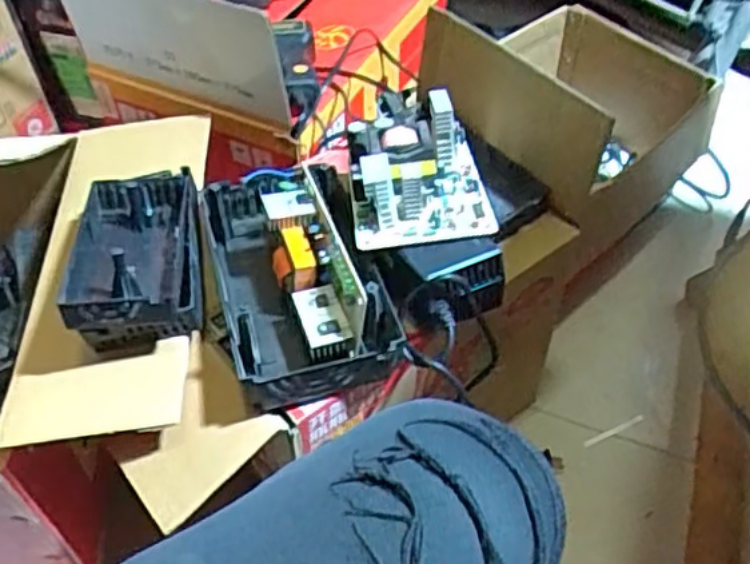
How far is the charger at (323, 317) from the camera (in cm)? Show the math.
Edge pixels: (268, 170), (332, 395)
Actual size ~ 19.1 cm
Size in pixels = sqrt((332 - 268)**2 + (395 - 170)**2) = 234 px
Focal length ~ 780 px
Distance from the camera = focal length * actual size / size in pixels = 780 * 19.1 / 234 = 63.7 cm
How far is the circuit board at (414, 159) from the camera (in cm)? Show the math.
Edge pixels: (431, 89), (431, 243)
Actual size ~ 13.1 cm
Size in pixels = 243 - 89 = 154 px
Distance from the camera = focal length * actual size / size in pixels = 780 * 13.1 / 154 = 66.4 cm
